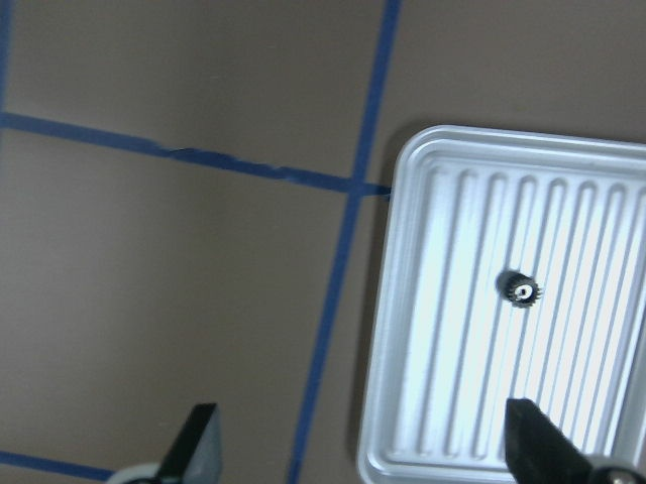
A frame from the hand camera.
Given a maximum fingertip travel of 10 cm, is the small black toothed bearing gear out of reach of the gripper?
[A] Yes
[B] No
[A]

Judging by the camera view, is the ribbed metal tray seen at column 490, row 202 farther away than 30 cm from the gripper's fingertips, straight-line?
[A] No
[B] Yes
[A]

